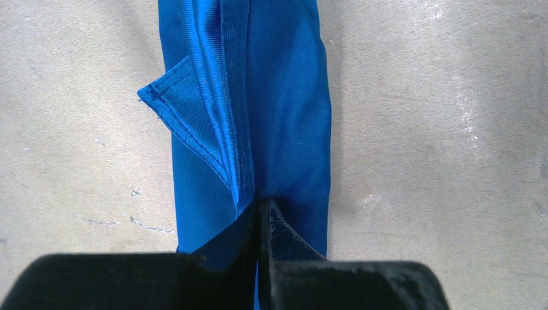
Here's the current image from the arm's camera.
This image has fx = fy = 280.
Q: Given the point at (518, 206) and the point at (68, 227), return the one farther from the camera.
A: The point at (68, 227)
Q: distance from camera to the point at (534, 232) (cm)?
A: Around 13.3cm
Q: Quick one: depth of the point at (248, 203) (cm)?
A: Around 14.2cm
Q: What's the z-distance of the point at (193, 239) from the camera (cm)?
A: Around 16.5cm
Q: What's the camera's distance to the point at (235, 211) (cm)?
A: Around 15.4cm
